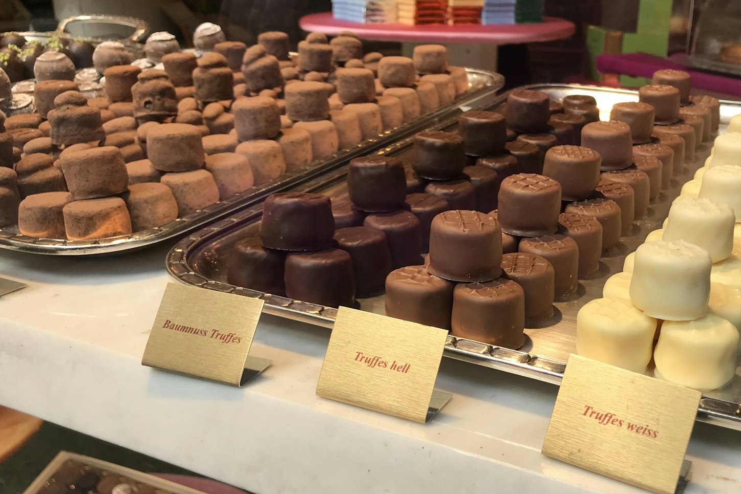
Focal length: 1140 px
Please determine whether the pink cake stand at x=443, y=31 is closer to the camera than the gold display card at x=622, y=425. Return JSON.

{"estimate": false}

Please determine whether the spot at pixel x=652, y=417 is closer to the camera than the spot at pixel x=696, y=53. Return JSON.

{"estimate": true}

Please determine whether the white chocolate truffle at x=671, y=279 is closer to the camera than the spot at pixel x=314, y=51. Return JSON.

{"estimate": true}

In this picture, how far from the camera is the spot at pixel x=269, y=373 (cm)? Return JSON.

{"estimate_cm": 45}

how far is it the pink cake stand at x=443, y=31 to the gold display card at x=622, y=425
Report lengths in cm. Return JSON.

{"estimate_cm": 81}

The white chocolate truffle at x=671, y=279 and the spot at pixel x=314, y=51: distance (cm)? Return JSON.

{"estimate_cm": 45}

